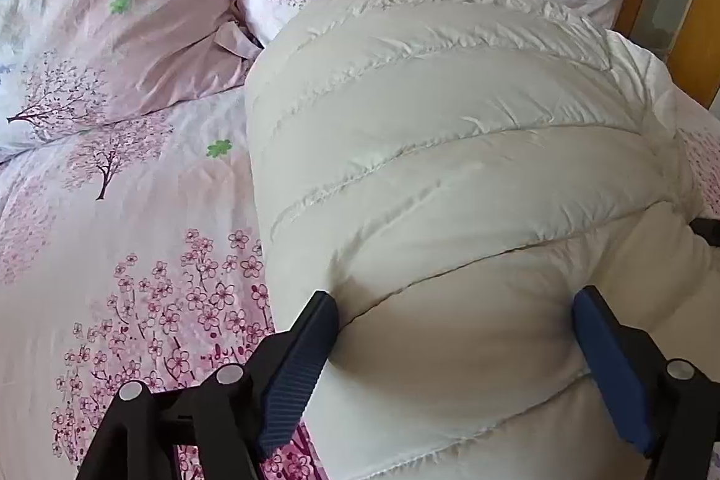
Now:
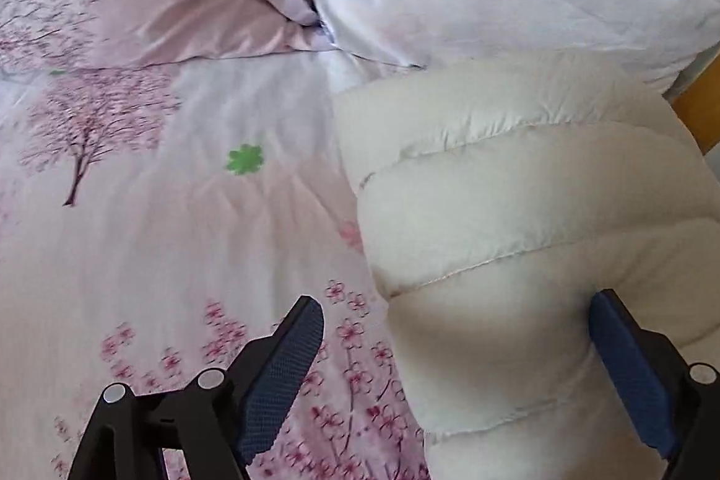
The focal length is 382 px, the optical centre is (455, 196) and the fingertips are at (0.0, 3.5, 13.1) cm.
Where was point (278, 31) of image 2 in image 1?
[237, 68]
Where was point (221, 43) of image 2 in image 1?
[198, 84]
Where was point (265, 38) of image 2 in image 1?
[229, 74]
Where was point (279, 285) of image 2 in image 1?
[236, 213]
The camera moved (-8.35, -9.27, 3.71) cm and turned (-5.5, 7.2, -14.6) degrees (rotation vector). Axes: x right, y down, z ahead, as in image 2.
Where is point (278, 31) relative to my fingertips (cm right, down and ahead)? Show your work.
Same point in image 1: (237, 68)
Lens distortion: too large to triangulate
Depth ≈ 24.6 cm
Right of the camera ≈ -13.4 cm
Down from the camera ≈ -12.4 cm
From the fingertips = (right, down, depth) − fingertips = (-13.4, -12.4, 24.6) − (0.0, 3.5, 13.1) = (-13.4, -15.9, 11.5) cm
Between the fingers? no
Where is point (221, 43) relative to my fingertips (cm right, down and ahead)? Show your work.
Same point in image 1: (198, 84)
Lens distortion: too large to triangulate
Depth ≈ 21.8 cm
Right of the camera ≈ -16.6 cm
Down from the camera ≈ -10.8 cm
From the fingertips = (right, down, depth) − fingertips = (-16.6, -10.8, 21.8) − (0.0, 3.5, 13.1) = (-16.6, -14.3, 8.7) cm
Between the fingers? no
